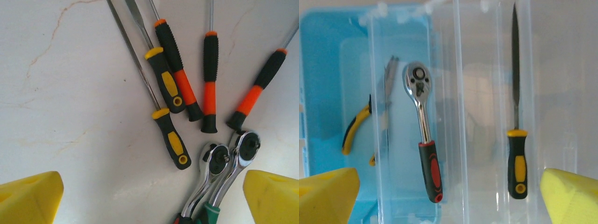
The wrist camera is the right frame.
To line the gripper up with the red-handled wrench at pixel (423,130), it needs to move 0.028 m left.
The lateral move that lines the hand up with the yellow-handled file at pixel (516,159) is 0.058 m right.
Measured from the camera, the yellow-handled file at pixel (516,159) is 0.160 m away.
